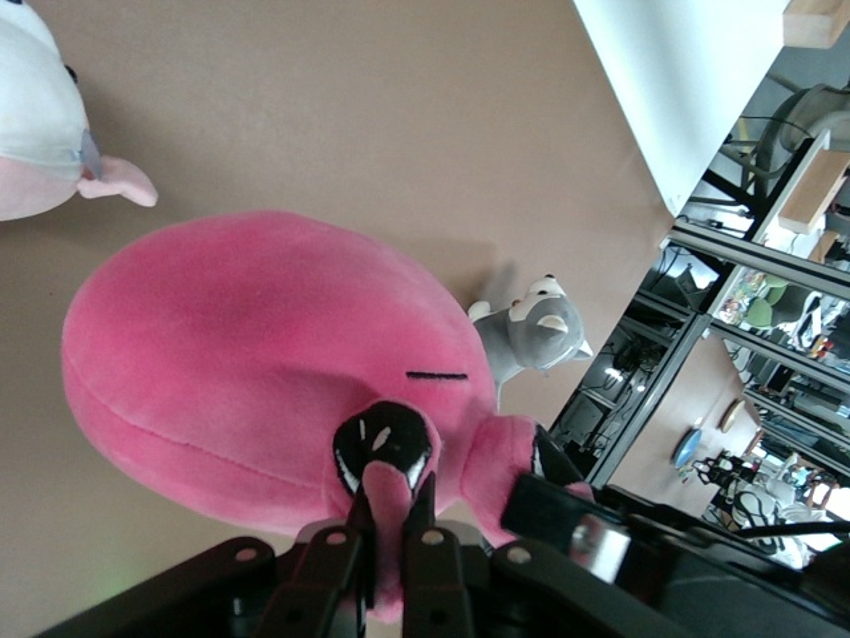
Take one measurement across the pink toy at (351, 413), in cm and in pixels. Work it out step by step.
True span ≈ 18.7 cm
Edges: (97, 271), (507, 500)
Span in pixels = sqrt((507 - 97)^2 + (500 - 271)^2) = 470 px
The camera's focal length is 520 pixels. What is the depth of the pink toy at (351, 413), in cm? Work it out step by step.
Distance from the camera = focal length * true span / span in pixels = 520 * 18.7 / 470 = 20.7 cm
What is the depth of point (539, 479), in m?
0.203
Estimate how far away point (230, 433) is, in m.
0.184
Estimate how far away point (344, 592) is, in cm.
9.8
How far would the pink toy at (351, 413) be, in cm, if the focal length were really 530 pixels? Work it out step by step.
Distance from the camera = focal length * true span / span in pixels = 530 * 18.7 / 470 = 21.1 cm
